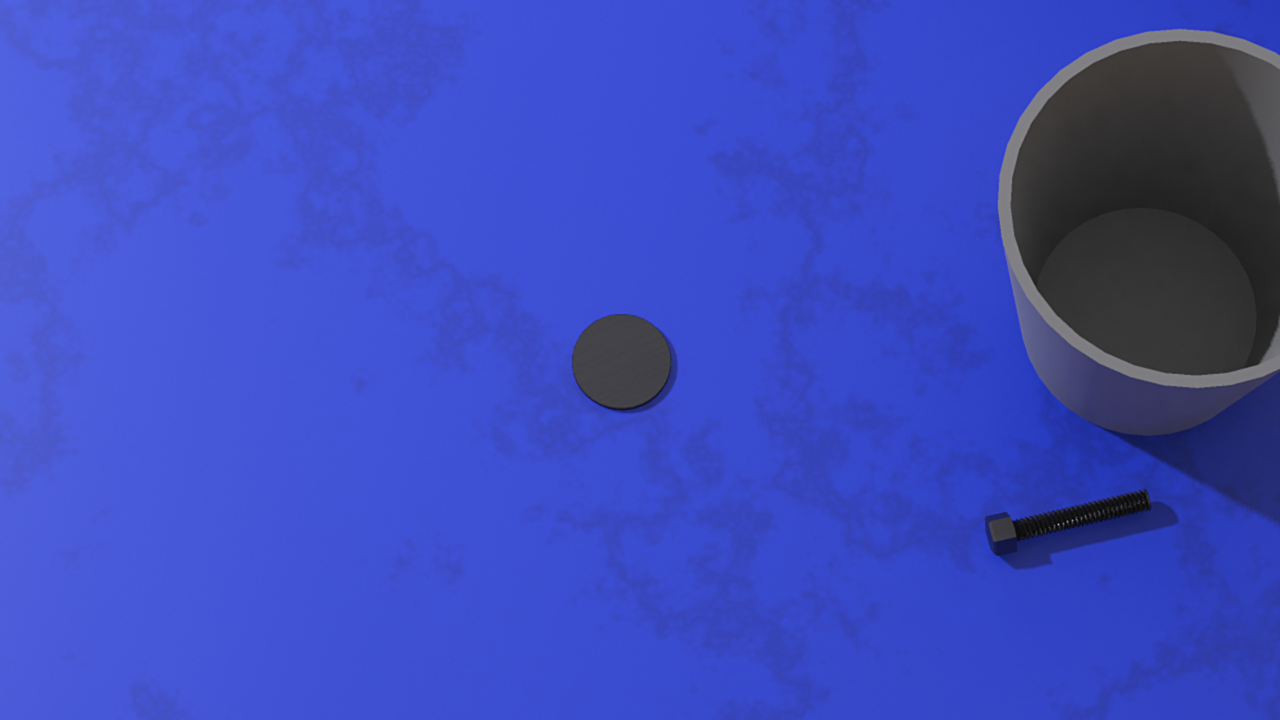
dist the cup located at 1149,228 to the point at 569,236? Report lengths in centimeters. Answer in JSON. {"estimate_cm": 15.1}
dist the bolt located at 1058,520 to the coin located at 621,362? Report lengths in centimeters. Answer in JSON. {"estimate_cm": 11.9}
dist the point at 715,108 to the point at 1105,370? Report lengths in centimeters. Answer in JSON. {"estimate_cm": 15.5}
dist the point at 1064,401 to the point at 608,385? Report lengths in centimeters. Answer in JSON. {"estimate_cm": 11.7}
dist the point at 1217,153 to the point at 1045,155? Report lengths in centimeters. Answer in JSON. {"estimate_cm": 5.1}
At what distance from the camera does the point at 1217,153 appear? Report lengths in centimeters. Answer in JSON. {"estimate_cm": 101.2}
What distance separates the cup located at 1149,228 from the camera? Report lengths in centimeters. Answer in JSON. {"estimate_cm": 104.2}
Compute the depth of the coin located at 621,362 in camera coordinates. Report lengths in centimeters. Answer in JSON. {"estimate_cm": 103.2}
